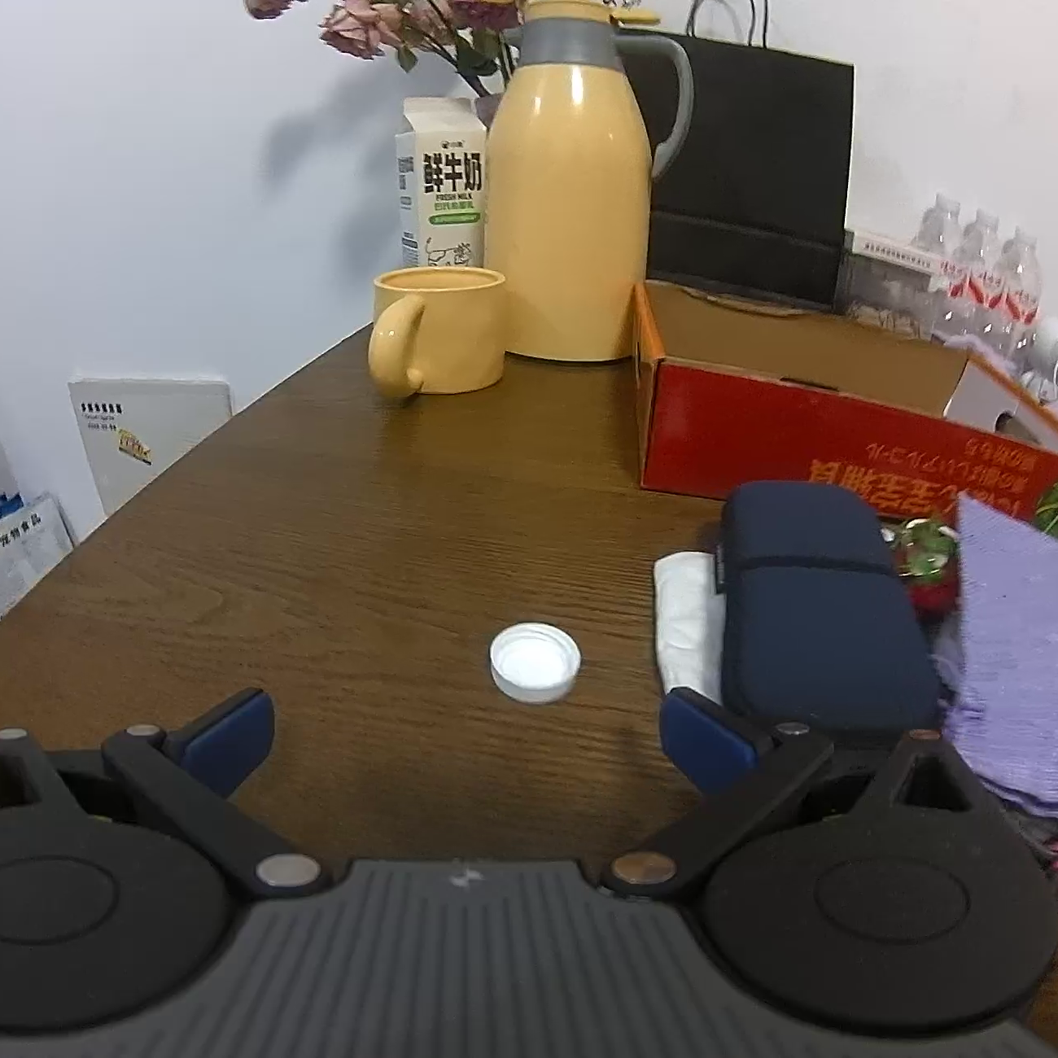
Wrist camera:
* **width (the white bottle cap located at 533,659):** 3 cm
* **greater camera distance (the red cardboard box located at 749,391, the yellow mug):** the yellow mug
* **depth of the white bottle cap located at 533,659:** 20 cm
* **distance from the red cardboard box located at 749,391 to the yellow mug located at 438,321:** 21 cm
